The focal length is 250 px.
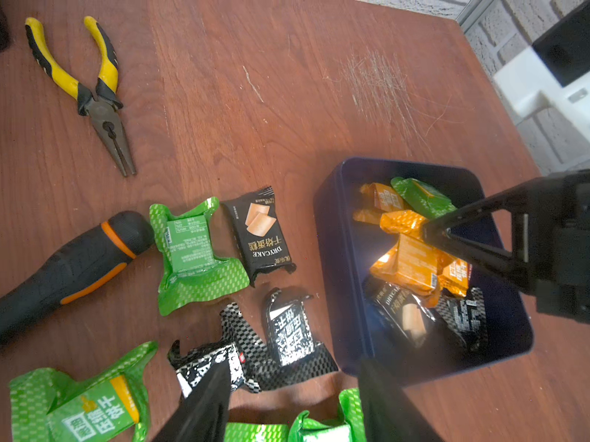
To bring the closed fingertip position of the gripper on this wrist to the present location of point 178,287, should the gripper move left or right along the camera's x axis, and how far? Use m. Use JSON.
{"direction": "left", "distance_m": 0.090}

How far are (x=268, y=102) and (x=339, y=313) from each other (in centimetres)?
23.9

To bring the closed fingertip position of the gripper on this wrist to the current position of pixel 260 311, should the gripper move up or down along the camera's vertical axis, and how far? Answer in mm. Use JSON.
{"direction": "down", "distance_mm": 23}

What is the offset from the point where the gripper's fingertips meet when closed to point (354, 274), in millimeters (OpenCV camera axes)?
(48, -11, 109)

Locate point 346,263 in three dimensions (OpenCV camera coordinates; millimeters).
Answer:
(44, 34, 210)

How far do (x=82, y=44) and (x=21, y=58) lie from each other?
51 mm

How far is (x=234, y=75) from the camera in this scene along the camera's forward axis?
0.991 feet

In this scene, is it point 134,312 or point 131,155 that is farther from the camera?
point 131,155

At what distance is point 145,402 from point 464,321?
0.297 meters

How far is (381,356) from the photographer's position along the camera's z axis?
0.236 m

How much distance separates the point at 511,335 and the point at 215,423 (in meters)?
0.304

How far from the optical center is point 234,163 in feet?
0.858

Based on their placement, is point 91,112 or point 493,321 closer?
point 91,112

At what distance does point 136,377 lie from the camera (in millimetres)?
173

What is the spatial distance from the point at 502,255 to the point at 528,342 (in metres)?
0.130

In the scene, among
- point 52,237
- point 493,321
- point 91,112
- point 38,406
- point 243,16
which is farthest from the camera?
point 243,16

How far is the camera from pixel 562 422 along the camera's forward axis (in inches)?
11.14

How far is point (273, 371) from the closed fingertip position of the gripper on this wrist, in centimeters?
11.8

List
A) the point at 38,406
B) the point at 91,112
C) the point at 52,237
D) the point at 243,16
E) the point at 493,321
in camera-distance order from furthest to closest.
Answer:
the point at 243,16
the point at 493,321
the point at 91,112
the point at 52,237
the point at 38,406

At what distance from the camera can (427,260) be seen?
0.219m

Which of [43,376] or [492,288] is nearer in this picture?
[43,376]

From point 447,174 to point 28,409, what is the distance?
1.313ft

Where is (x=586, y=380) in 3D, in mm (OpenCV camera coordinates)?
(383, 196, 316)

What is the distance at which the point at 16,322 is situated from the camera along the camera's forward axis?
0.151 meters

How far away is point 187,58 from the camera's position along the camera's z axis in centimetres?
28.9

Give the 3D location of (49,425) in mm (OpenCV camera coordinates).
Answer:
(-152, 119, 151)

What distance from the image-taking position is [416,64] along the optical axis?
1.443ft
